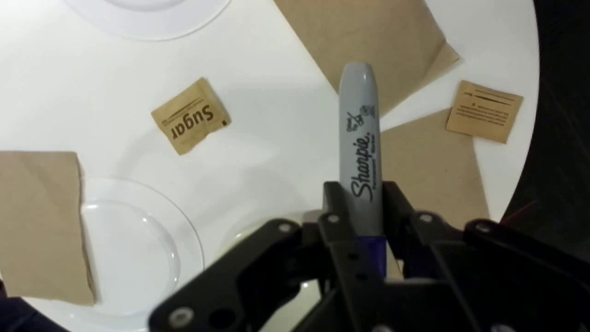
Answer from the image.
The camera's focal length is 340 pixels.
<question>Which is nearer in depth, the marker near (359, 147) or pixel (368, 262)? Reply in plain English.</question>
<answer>From the camera's viewpoint, the closer of the marker near (359, 147) and pixel (368, 262) is pixel (368, 262).</answer>
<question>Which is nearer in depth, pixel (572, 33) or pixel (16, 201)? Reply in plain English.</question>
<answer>From the camera's viewpoint, the closer of pixel (572, 33) and pixel (16, 201) is pixel (16, 201).</answer>
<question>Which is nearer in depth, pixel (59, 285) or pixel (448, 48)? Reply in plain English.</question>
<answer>From the camera's viewpoint, the closer of pixel (59, 285) and pixel (448, 48) is pixel (448, 48).</answer>
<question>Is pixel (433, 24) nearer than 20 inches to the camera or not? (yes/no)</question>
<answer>yes</answer>
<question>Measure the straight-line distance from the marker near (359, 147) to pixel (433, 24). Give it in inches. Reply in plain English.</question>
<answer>Going straight from the marker near (359, 147) to pixel (433, 24) covers 7.8 inches.</answer>
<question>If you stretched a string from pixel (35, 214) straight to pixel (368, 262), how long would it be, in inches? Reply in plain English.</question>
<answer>The distance separating pixel (35, 214) and pixel (368, 262) is roughly 14.9 inches.</answer>
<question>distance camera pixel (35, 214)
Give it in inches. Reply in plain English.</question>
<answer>The distance between the lens and pixel (35, 214) is 13.5 inches.</answer>
